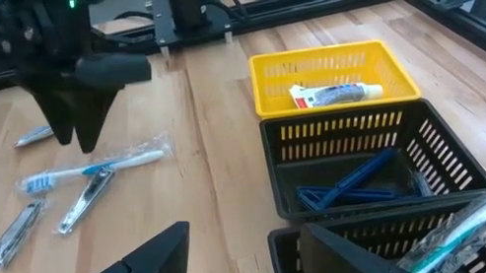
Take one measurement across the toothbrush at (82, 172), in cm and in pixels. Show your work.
Real span ≈ 16.0 cm
Opposite edges: (22, 187), (164, 152)
Span in pixels = √((164 - 22)² + (187 - 152)²) = 146 px
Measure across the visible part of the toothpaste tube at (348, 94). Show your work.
Real span ≈ 9.6 cm
Opposite edges: (293, 96), (383, 93)
Span in pixels = √((383 - 293)² + (96 - 93)²) = 90 px
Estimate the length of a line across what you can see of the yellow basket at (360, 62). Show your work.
Real span ≈ 15.8 cm
Opposite edges: (253, 88), (402, 69)
Span in pixels = √((402 - 253)² + (88 - 69)²) = 150 px
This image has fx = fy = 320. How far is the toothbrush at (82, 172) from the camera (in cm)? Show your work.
Depth = focal length × real span / span in pixels = 320 × 16.0 / 146 = 35.1 cm
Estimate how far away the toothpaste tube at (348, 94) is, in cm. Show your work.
Depth = focal length × real span / span in pixels = 320 × 9.6 / 90 = 34.1 cm
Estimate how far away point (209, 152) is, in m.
0.361
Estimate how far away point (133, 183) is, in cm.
34.6
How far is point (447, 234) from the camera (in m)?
0.208
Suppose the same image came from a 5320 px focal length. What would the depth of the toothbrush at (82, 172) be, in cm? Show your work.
Depth = focal length × real span / span in pixels = 5320 × 16.0 / 146 = 583.0 cm
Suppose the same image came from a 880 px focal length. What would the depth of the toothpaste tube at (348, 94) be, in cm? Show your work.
Depth = focal length × real span / span in pixels = 880 × 9.6 / 90 = 93.9 cm
